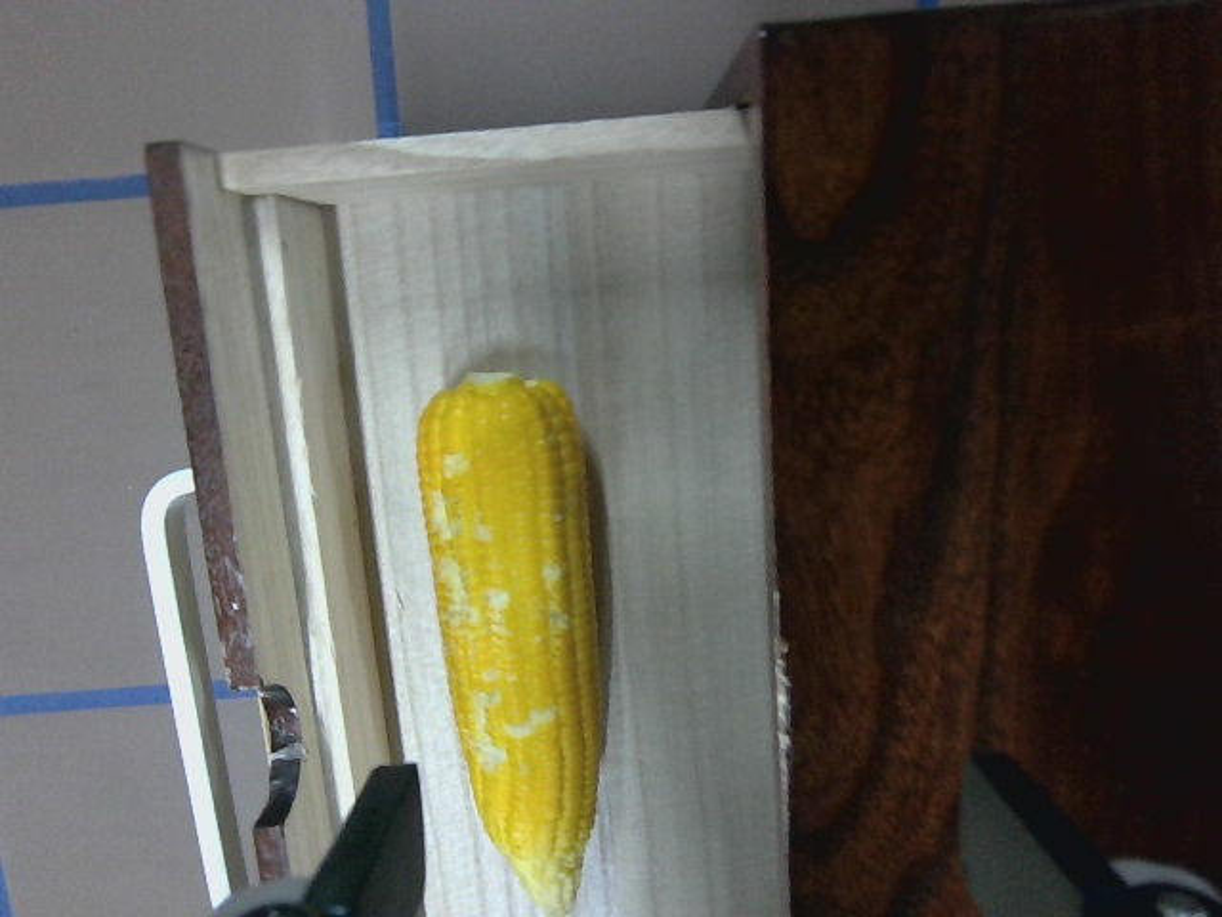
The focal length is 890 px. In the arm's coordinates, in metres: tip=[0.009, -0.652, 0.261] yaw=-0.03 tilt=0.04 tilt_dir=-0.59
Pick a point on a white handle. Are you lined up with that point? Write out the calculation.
White handle: pixel (163, 524)
Going straight down, the gripper lands at: (640, 572)
Offset right in the image ≈ -0.144 m
Offset up in the image ≈ 0.027 m
Image right, in the arm's axes = (cos(yaw), sin(yaw)) = (cos(-0.03), sin(-0.03)) = (1.000, -0.030)
Image up, in the arm's axes = (-sin(yaw), cos(yaw)) = (0.030, 1.000)
Move = offset right * image right + offset up * image up = -0.144 * (1.000, -0.030) + 0.027 * (0.030, 1.000) = (-0.143, 0.031) m
Goal = tip + move = (0.009, -0.652) + (-0.143, 0.031) = (-0.134, -0.621) m
Distance to move = sqrt((-0.143)^2 + 0.031^2) = 0.146 m
Lined up (within 0.02 m)? 0.146 >= 0.02, so no
